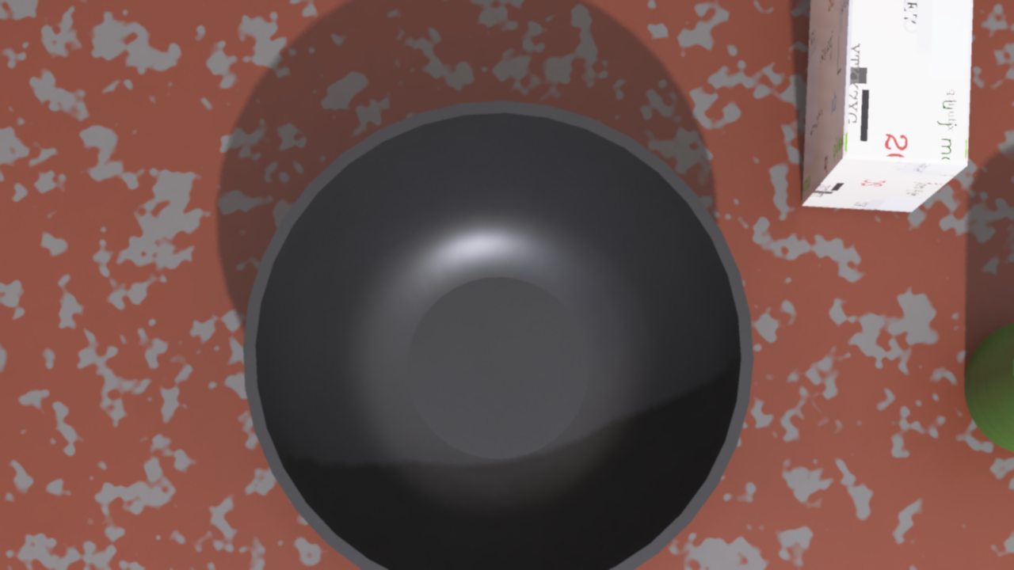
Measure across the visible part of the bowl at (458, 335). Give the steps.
Actual size ≈ 12.2 cm
Opposite edges: (244, 335), (751, 335)
Size in the image = 751 - 244 = 507 px
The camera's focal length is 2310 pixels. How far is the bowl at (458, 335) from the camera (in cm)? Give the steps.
Distance = focal length · actual size / size in the image = 2310 · 12.2 / 507 = 55.6 cm
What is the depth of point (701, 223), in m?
0.559
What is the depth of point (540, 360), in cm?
60.2
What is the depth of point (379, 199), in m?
0.585
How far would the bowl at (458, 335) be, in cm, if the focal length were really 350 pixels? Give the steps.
Distance = focal length · actual size / size in the image = 350 · 12.2 / 507 = 8.4 cm
